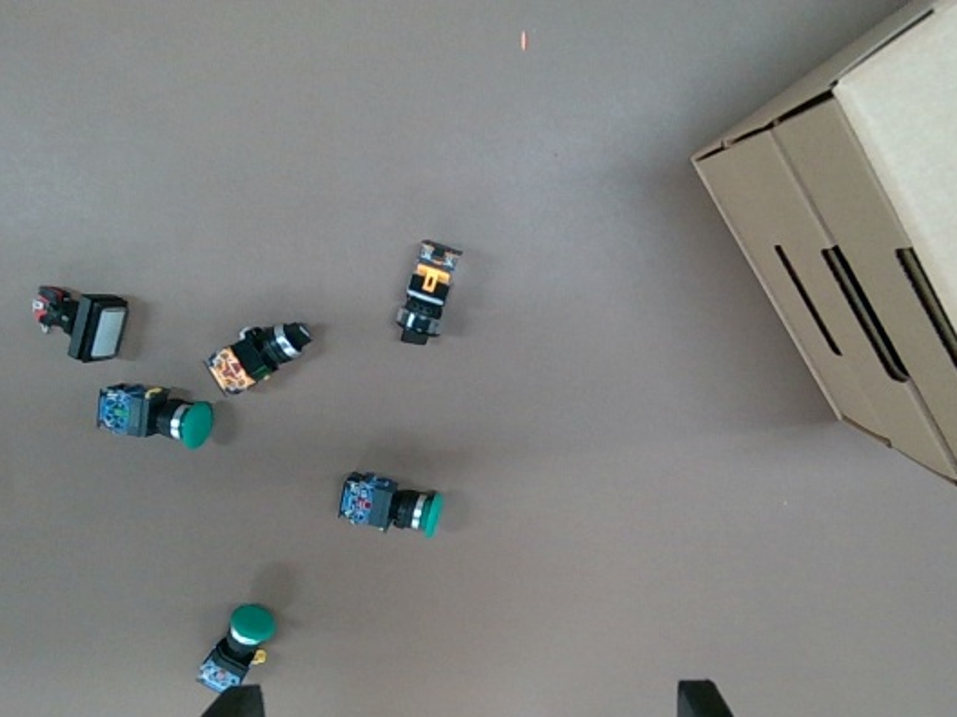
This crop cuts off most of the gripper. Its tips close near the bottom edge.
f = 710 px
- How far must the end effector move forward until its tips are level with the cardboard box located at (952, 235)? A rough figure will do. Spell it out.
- six inches
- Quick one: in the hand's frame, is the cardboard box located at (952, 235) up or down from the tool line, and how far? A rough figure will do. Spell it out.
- five inches up
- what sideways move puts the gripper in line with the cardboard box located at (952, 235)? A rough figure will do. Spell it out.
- eight inches to the right
